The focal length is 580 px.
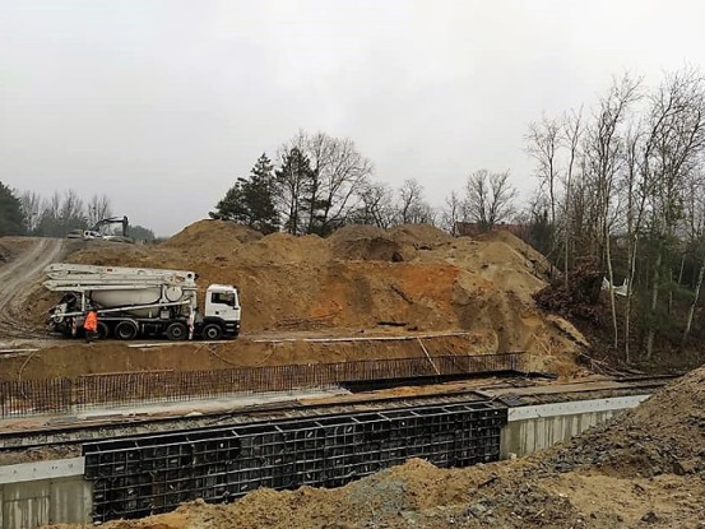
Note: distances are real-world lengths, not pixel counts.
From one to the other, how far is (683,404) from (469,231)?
47.5m

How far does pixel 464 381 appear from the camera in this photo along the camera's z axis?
70.6 feet

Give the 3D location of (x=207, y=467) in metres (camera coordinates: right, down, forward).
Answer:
(-3.07, 4.29, 12.27)

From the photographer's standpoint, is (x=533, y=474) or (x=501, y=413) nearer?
(x=533, y=474)

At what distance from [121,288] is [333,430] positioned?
1098 cm

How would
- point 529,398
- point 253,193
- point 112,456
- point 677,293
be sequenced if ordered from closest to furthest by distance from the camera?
point 112,456 < point 529,398 < point 677,293 < point 253,193

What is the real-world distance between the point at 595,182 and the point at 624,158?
3.43m

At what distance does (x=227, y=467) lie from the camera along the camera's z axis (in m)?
12.5

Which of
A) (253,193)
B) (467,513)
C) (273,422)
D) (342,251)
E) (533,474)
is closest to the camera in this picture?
(467,513)

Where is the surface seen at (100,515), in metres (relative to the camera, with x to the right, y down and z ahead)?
(-4.97, 4.95, 11.49)

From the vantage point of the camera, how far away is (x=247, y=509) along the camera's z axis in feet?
30.0

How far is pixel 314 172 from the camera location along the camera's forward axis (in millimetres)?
45751

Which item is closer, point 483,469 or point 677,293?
point 483,469

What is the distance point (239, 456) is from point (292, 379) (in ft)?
22.0

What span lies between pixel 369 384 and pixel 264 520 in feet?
39.0

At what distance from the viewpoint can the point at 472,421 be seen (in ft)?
50.2

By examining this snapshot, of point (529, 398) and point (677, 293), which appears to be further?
point (677, 293)

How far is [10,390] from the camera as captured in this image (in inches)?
639

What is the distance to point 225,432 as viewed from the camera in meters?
13.2

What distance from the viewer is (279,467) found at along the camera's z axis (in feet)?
42.5

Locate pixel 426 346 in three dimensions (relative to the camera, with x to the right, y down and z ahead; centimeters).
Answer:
(311, 344, 2426)

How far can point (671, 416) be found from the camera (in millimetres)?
11280

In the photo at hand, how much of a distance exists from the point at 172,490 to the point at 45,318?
1516cm
